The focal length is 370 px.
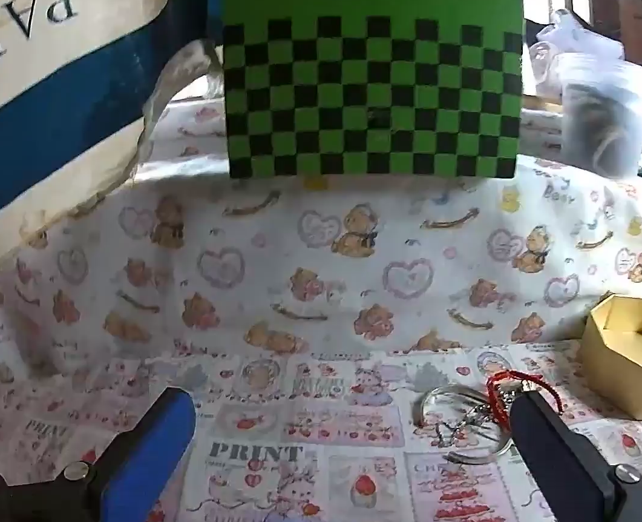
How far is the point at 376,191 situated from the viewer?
0.235 meters

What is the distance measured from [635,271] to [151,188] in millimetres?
408

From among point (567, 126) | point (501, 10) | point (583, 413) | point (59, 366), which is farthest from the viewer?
point (59, 366)

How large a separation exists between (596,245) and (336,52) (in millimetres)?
246

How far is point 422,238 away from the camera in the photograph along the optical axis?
0.815 feet

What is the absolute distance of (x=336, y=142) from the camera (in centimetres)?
20.3

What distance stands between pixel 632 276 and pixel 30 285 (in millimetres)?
550

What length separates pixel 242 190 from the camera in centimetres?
23.8

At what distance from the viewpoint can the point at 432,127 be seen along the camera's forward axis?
0.197 metres

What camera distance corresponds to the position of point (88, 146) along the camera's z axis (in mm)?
214

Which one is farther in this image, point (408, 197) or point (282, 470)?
point (408, 197)

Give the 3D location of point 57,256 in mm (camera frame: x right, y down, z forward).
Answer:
(-221, -7, 254)

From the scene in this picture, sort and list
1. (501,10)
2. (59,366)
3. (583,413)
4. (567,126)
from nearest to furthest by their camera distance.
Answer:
1. (501,10)
2. (583,413)
3. (567,126)
4. (59,366)

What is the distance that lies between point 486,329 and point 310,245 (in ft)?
0.519

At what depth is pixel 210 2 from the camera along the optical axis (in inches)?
7.08

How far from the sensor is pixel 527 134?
314 millimetres

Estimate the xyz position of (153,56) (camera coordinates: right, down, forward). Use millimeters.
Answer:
(-119, -144, 214)

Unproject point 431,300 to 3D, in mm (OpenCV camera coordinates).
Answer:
(82, 29, 268)

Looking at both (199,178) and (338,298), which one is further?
(338,298)

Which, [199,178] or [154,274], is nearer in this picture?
[199,178]

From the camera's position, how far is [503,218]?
23.7 cm

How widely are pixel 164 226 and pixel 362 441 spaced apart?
0.195 m

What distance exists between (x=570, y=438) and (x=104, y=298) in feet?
1.036
